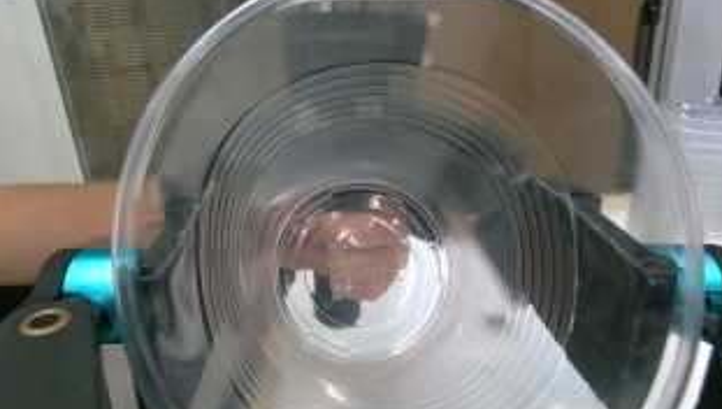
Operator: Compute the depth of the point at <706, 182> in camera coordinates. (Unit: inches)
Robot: About 9.0 inches from the camera.
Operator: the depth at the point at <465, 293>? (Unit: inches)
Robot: Its depth is about 5.1 inches.
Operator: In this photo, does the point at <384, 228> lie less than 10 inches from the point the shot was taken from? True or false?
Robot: True
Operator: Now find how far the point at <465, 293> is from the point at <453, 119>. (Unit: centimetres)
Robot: 4.6 centimetres
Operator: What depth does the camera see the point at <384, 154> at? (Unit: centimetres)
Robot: 14.2 centimetres from the camera.
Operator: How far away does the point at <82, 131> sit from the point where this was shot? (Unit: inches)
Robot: 87.6 inches or so.
